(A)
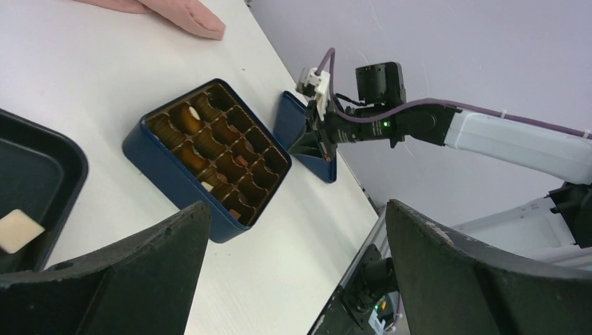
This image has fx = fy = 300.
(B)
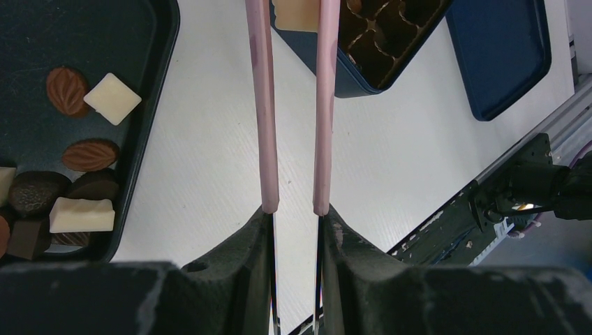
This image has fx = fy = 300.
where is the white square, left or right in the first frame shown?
left

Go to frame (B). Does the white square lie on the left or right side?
left

